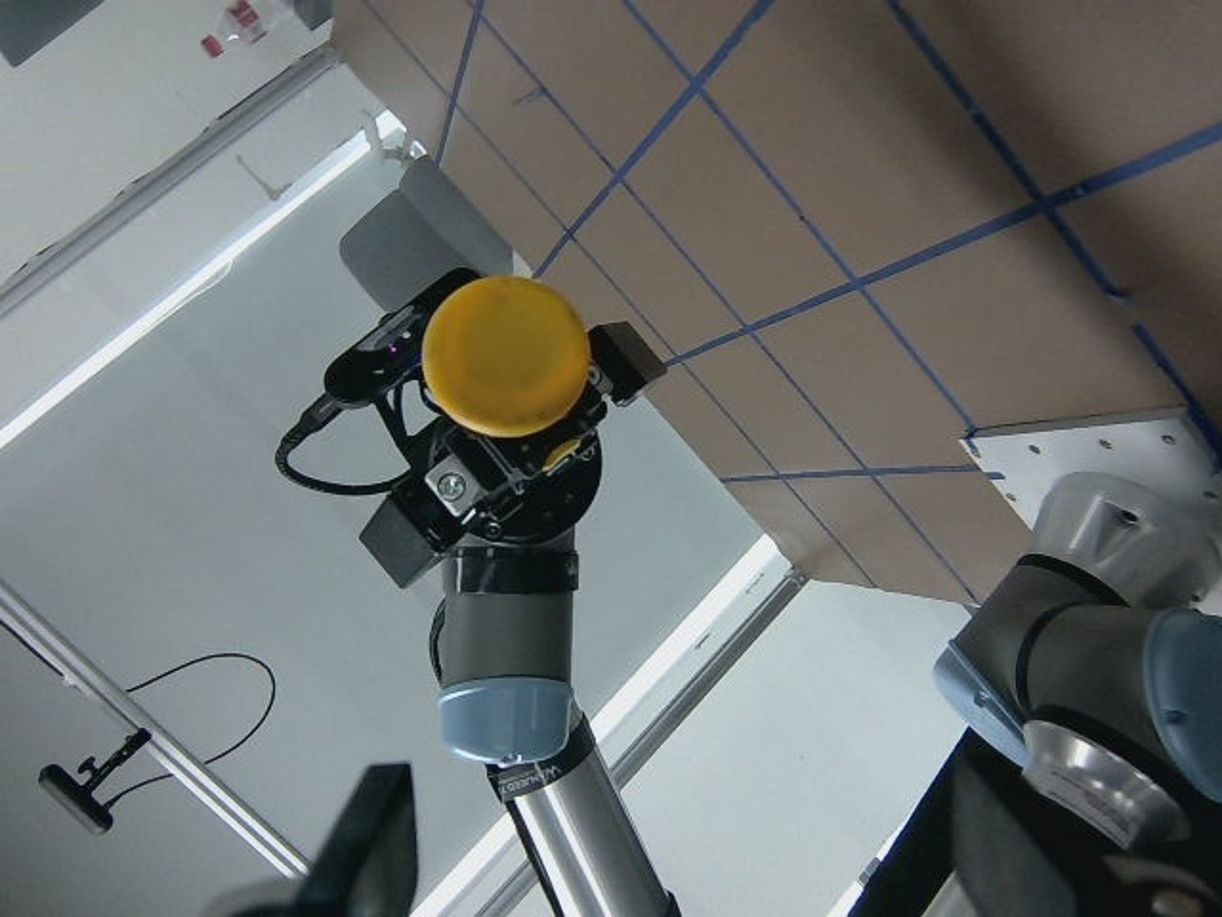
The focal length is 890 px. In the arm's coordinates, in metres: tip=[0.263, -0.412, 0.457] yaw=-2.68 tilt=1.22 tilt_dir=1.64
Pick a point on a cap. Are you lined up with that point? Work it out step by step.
Cap: at (506, 352)
Going straight down, the gripper lands: right of the image
Offset right in the image ~ -0.126 m
Offset up in the image ~ -0.073 m
Image right, in the arm's axes = (cos(yaw), sin(yaw)) = (cos(-2.68), sin(-2.68)) = (-0.895, -0.445)
Image up, in the arm's axes = (-sin(yaw), cos(yaw)) = (0.445, -0.895)
Move = offset right * image right + offset up * image up = -0.126 * (-0.895, -0.445) + (-0.073) * (0.445, -0.895) = (0.080, 0.121) m
Goal = tip + move = (0.263, -0.412) + (0.080, 0.121) = (0.343, -0.291) m
Distance to move = sqrt(0.080**2 + 0.121**2) = 0.145 m
Lined up (within 0.02 m)? 0.145 >= 0.02, so no
